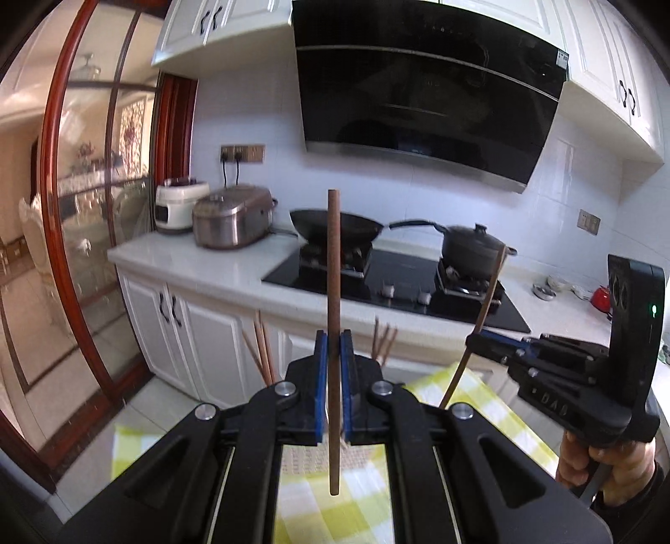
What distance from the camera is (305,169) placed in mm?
1071

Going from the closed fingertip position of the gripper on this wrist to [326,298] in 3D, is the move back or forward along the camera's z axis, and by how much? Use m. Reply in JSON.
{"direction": "forward", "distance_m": 0.528}

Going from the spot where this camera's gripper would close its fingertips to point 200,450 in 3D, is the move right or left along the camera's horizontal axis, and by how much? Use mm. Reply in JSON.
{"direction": "left", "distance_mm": 35}

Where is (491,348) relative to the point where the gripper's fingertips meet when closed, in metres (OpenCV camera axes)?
(0.118, 0.020, 0.031)

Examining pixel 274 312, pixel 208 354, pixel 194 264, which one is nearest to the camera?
pixel 274 312

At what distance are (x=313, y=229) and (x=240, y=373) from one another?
55.6 cm

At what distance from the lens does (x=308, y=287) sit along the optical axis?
2.286 ft

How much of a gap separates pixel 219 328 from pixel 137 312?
20.34 inches

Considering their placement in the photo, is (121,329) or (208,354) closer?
(208,354)

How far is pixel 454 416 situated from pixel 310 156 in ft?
3.75

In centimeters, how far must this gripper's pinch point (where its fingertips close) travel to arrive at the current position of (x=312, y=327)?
53.7

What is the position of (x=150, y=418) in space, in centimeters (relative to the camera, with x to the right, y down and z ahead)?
(-94.0, 73.0, 91.4)

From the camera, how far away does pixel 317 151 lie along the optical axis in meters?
0.94

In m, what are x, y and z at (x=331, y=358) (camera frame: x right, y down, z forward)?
(-0.001, 0.040, 0.119)

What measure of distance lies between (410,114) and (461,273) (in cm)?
55.5

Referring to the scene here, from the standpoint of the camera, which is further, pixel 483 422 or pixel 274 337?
pixel 274 337

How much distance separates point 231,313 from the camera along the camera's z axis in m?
0.72

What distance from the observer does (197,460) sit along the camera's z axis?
1.82 inches

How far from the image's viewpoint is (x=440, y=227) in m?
0.78

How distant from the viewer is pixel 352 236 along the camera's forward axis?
72.3 cm

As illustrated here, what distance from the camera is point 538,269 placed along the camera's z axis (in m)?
0.96

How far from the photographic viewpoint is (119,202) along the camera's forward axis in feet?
3.03

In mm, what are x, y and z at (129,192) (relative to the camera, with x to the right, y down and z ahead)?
(-1065, -434, 978)

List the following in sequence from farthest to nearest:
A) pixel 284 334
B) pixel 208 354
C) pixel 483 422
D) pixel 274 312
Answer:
1. pixel 208 354
2. pixel 284 334
3. pixel 274 312
4. pixel 483 422

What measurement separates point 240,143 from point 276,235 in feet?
1.70

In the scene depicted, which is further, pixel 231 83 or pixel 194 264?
pixel 231 83

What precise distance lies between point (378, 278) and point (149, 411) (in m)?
1.31
